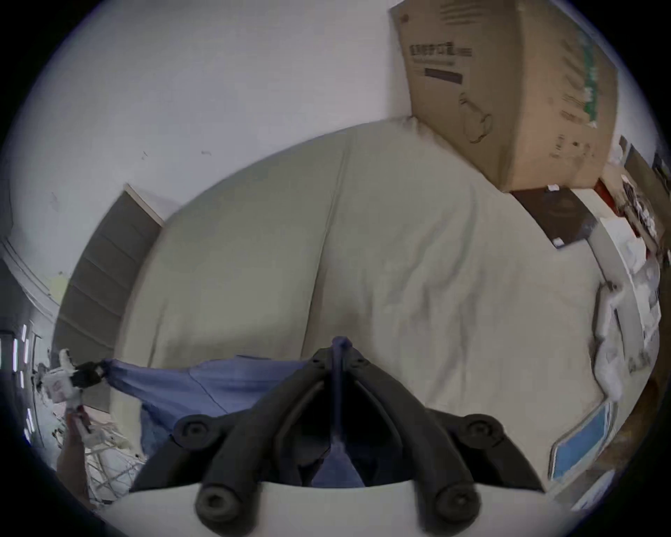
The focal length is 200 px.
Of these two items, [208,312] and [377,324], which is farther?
[208,312]

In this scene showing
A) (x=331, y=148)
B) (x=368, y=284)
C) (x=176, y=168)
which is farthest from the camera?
(x=176, y=168)

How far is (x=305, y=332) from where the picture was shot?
0.28 metres

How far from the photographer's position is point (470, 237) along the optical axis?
275mm

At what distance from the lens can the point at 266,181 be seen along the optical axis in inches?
23.60

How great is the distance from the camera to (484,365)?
7.04 inches

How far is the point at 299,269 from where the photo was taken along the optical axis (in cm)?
34.4

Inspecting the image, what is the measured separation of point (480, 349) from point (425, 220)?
22.9cm

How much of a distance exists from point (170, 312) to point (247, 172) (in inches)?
24.64

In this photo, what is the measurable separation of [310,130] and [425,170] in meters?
0.56

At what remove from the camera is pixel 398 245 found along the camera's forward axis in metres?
0.31

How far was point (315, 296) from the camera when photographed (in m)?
0.30

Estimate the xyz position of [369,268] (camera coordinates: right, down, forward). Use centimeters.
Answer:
(5.3, 0.0, 30.2)

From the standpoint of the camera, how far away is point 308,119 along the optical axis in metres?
0.66

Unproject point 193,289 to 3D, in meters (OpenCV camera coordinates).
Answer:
(-0.363, 0.052, 0.424)

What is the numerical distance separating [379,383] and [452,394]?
18.8 cm

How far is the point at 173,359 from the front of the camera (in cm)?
32.6

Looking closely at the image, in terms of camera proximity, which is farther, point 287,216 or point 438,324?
point 287,216

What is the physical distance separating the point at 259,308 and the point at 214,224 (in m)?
0.42

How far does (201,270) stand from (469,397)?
61.1 centimetres

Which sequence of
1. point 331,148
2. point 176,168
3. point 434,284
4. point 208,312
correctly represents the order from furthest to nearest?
point 176,168, point 331,148, point 208,312, point 434,284

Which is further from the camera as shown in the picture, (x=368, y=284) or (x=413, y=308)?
(x=368, y=284)

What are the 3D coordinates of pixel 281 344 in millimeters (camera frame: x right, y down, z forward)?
(-81, 114, 277)
